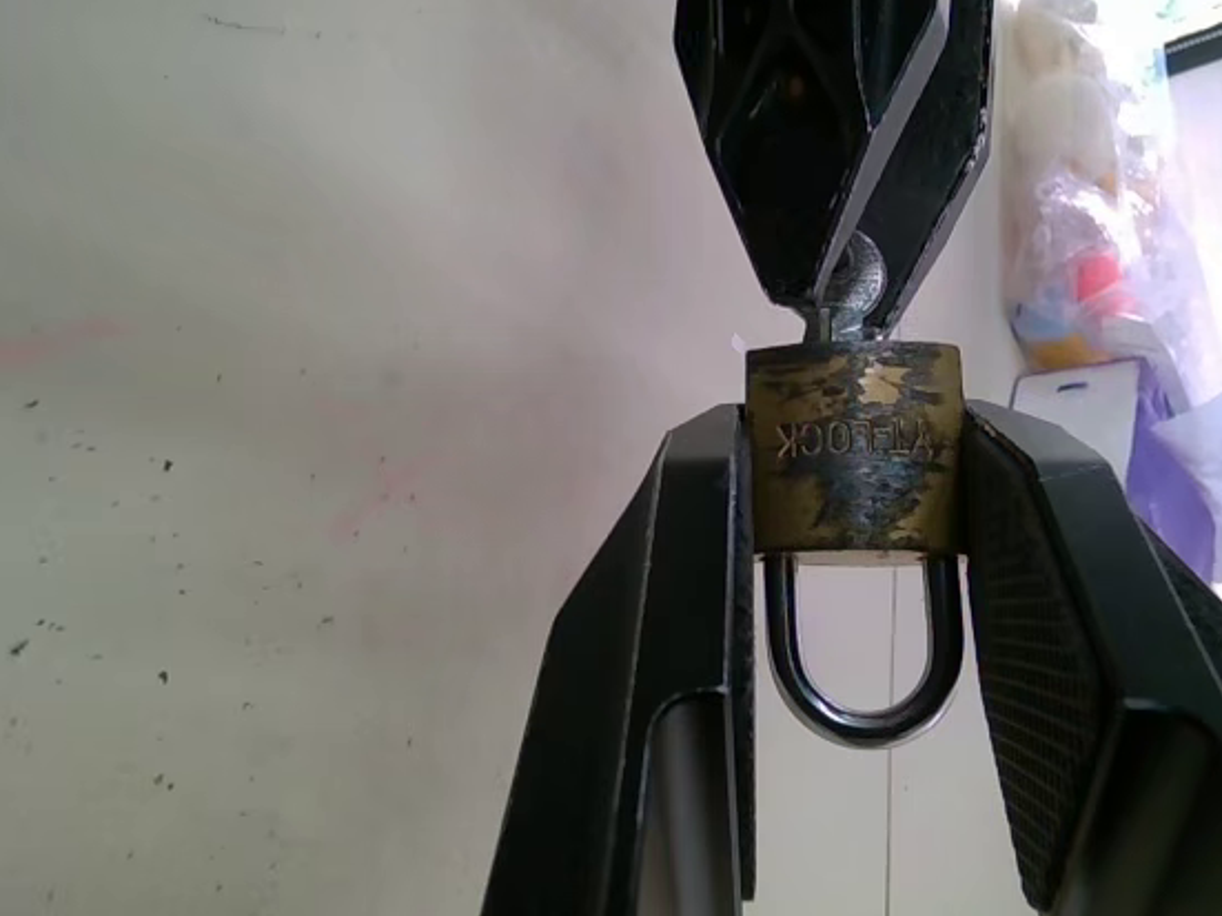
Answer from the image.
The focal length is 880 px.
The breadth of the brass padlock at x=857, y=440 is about 21 millimeters.
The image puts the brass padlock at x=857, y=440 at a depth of 90 millimeters.
